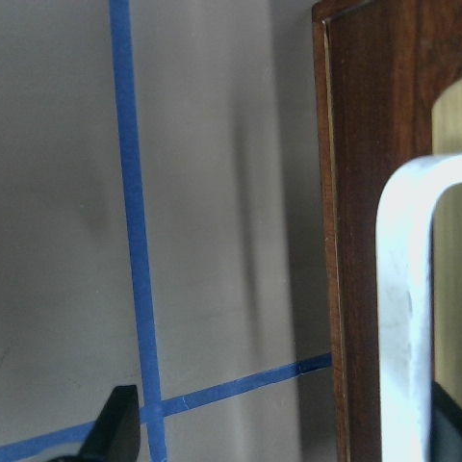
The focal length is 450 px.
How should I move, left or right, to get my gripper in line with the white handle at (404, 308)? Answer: right
